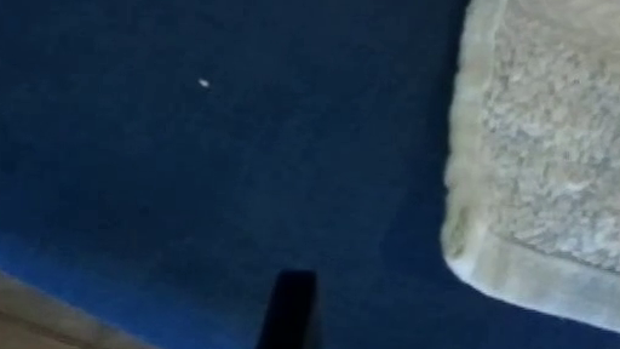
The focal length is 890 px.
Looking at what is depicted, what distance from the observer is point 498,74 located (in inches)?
7.43

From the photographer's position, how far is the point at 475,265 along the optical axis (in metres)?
0.190

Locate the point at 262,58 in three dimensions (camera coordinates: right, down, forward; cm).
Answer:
(-1.0, -2.5, 19.3)

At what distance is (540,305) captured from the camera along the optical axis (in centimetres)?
19.4

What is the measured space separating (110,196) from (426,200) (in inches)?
2.70

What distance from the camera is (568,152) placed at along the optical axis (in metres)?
0.189

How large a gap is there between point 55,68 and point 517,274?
4.31 inches

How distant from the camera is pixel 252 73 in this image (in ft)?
0.635

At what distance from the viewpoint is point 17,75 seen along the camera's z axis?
7.75 inches

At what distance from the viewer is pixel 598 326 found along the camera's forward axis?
195mm

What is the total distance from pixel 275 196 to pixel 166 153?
0.99 inches

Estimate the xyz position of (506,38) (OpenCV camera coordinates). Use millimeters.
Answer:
(42, -29, 188)

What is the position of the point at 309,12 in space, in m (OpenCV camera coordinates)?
(0.000, -0.035, 0.192)

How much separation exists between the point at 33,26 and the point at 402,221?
0.293ft

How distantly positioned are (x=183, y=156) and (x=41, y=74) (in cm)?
3.5

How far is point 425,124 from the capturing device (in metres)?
0.192

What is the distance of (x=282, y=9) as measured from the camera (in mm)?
192

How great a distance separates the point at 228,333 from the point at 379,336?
0.033m
